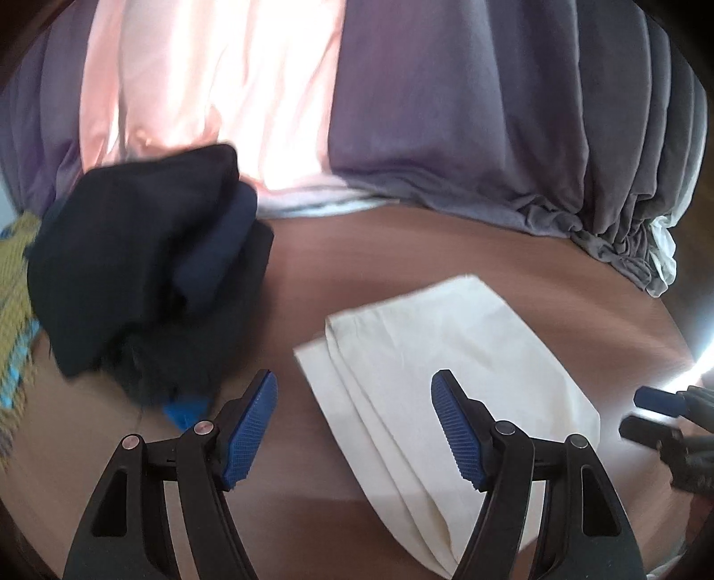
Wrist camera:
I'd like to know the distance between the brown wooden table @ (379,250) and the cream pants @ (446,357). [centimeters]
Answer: 17.5
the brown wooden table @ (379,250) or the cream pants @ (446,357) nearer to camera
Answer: cream pants
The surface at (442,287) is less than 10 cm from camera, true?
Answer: nope
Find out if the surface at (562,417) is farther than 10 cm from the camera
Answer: yep
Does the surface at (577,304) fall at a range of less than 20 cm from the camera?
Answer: nope
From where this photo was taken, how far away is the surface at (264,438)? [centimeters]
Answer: 18.8
